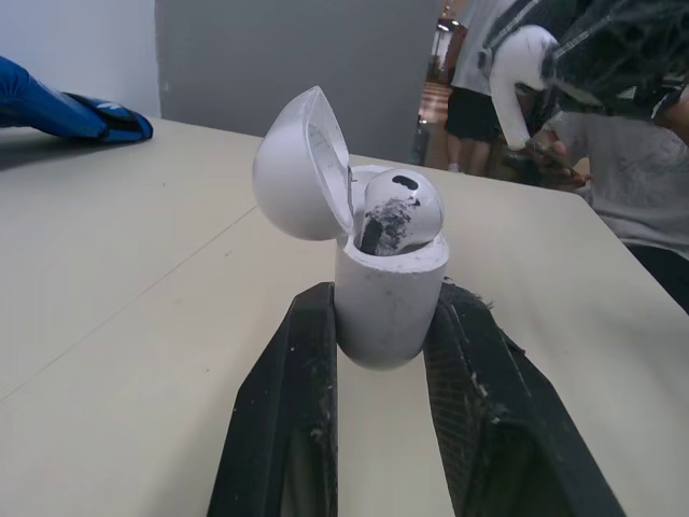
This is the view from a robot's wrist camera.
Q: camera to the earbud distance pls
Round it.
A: 7 cm
